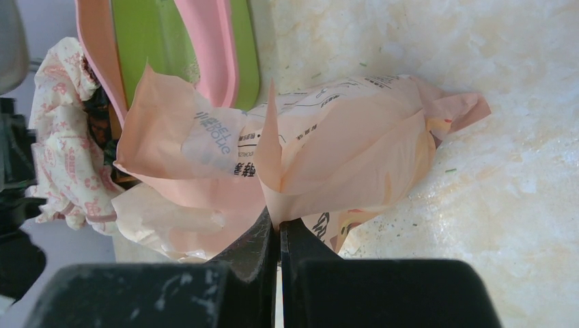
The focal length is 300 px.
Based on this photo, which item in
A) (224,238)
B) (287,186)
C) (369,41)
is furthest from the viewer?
(369,41)

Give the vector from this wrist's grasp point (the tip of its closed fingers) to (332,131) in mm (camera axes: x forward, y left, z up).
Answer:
(19, -28, 40)

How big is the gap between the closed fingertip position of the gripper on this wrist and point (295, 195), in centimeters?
3.0

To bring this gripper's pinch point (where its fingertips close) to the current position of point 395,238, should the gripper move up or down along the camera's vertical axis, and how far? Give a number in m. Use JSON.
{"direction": "down", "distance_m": 0.064}

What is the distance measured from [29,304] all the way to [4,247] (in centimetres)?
48.4

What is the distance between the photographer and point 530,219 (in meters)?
0.266

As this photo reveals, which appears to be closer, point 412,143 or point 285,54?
point 412,143

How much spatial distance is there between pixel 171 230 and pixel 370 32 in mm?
302

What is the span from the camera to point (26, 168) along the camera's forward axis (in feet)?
1.000

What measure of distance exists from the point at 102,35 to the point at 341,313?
62.1 cm

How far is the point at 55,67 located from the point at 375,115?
0.763m

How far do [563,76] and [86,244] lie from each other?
3.251 ft

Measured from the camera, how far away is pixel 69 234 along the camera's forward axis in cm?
76.2

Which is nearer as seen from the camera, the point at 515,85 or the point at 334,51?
the point at 515,85

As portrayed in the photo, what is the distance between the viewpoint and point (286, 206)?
0.376ft

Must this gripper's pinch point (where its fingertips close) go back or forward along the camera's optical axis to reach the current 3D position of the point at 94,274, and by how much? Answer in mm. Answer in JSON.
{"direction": "back", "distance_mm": 116}

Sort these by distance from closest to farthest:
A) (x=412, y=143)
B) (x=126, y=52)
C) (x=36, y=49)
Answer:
(x=412, y=143)
(x=126, y=52)
(x=36, y=49)

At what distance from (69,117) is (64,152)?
71 mm

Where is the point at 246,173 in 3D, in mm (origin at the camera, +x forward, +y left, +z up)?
(191, 28, -5)

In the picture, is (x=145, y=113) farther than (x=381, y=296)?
Yes

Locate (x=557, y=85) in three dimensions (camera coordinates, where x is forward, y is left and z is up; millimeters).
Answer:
(250, -229, 69)

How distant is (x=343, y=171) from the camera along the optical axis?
15.9 cm

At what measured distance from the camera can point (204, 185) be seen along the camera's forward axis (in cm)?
18.9

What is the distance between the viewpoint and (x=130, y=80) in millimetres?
535

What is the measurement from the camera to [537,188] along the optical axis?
262 millimetres

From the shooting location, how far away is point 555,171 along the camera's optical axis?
254mm

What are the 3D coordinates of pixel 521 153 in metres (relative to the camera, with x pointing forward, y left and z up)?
(0.267, -0.211, 0.011)
